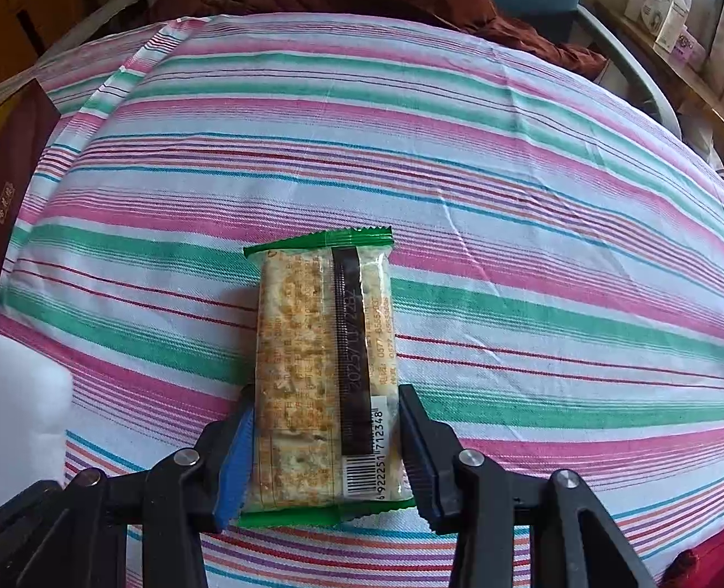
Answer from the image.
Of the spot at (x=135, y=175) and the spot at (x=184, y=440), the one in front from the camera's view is the spot at (x=184, y=440).
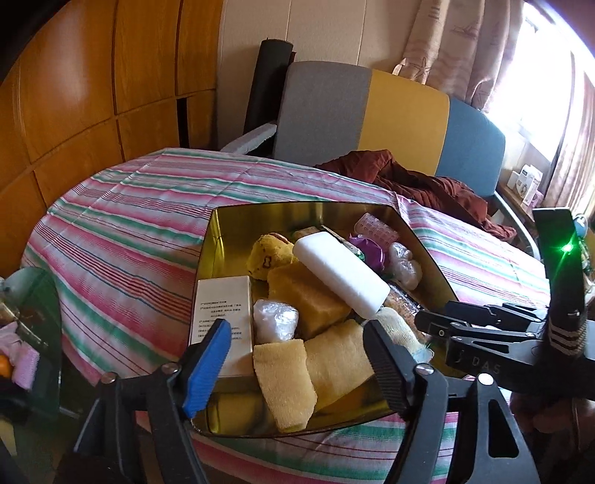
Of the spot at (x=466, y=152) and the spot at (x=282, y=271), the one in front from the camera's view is the spot at (x=282, y=271).
